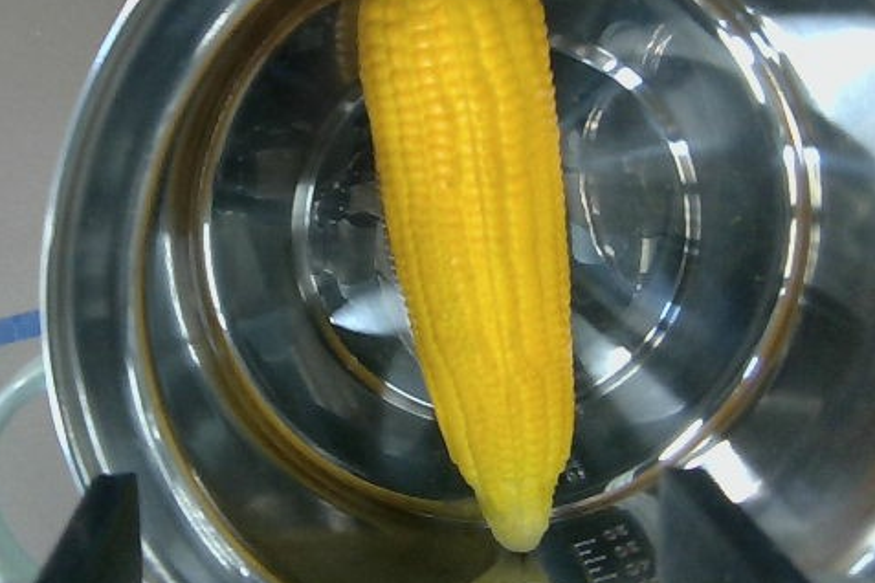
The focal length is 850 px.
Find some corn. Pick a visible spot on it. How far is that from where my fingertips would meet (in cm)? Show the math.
Where the fingertips would meet: at (391, 488), depth: about 16.0 cm
Corn: at (454, 43), depth: about 21.7 cm
Forward = object depth - fingertip depth = 21.7 - 16.0 = 5.7 cm
Right of the fingertips: about 2.0 cm
Down from the fingertips: about -9.3 cm
Total distance = sqrt(forward^2 + right^2 + down^2) = sqrt(5.7^2 + 2.0^2 + (-9.3)^2) = 11.1 cm
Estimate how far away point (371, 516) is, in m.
0.258
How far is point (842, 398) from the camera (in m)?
0.238
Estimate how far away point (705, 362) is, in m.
0.272
